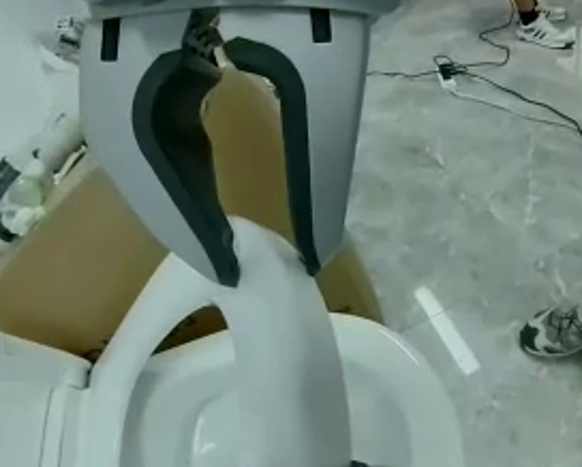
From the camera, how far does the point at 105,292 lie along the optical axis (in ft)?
1.372

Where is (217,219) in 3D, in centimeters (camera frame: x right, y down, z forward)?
(-2.9, -0.6, 13.0)

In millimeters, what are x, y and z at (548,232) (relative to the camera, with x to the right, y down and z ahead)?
(642, -32, 696)

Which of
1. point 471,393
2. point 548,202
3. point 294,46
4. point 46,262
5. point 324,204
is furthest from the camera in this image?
point 548,202

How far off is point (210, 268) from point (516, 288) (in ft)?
2.515

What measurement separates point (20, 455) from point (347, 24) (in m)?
0.578

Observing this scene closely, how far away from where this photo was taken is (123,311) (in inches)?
17.45

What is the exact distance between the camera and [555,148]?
0.840 metres

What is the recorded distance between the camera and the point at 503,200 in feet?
2.663

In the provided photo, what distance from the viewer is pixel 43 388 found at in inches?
15.42

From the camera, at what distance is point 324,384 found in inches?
4.09

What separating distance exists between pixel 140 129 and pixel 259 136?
258mm

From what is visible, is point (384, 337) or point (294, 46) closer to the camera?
point (294, 46)

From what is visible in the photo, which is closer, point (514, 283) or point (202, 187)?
point (202, 187)

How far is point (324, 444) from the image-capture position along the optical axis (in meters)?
0.091

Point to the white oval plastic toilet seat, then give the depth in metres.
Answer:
(287, 369), 0.107 metres

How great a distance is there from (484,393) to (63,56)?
7.274 feet

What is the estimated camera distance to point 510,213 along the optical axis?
77.7 centimetres
